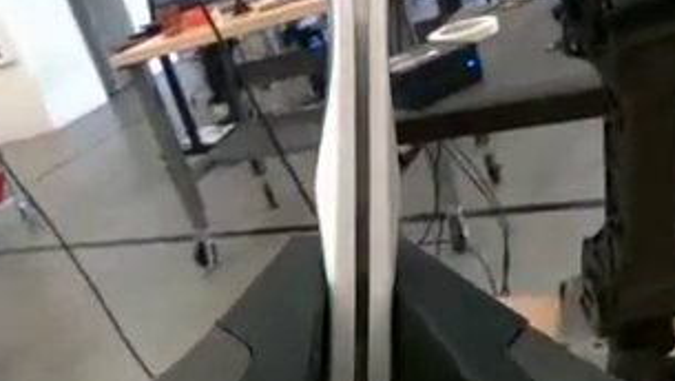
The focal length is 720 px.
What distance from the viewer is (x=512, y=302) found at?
846mm

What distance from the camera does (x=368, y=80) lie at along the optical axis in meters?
0.089

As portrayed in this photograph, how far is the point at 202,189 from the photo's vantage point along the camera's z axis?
4.192 meters

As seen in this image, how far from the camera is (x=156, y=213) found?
13.329 feet

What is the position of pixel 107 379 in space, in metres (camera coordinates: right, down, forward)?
(-0.856, 0.697, 2.638)

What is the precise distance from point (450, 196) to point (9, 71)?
3.739m

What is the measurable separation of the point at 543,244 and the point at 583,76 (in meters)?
1.782

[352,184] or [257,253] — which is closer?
[352,184]

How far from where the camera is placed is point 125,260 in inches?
144.14

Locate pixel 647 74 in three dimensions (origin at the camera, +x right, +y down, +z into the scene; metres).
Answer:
(0.181, -0.069, 0.430)

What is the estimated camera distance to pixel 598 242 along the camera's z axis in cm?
58.5

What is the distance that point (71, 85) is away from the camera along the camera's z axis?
17.955ft

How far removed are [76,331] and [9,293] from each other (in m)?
0.829

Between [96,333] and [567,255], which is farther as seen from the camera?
[96,333]

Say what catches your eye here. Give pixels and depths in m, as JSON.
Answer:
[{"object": "silver strip", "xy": [348, 220], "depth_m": 0.090}]

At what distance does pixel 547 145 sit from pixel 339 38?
340.4 cm

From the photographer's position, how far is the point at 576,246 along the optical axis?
253.4 cm

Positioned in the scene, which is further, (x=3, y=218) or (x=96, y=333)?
(x=3, y=218)
